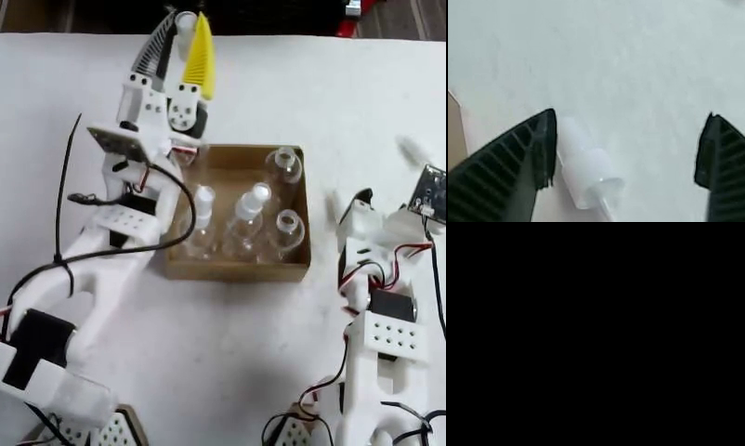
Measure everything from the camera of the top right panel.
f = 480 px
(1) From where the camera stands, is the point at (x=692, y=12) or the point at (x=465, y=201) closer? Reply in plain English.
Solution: Of the point at (x=692, y=12) and the point at (x=465, y=201), the one in front from the camera's view is the point at (x=465, y=201).
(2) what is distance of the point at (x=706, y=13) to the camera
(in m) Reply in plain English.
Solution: The distance from the camera to the point at (x=706, y=13) comes out to 0.274 m.
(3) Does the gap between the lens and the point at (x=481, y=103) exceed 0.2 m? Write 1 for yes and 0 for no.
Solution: 1
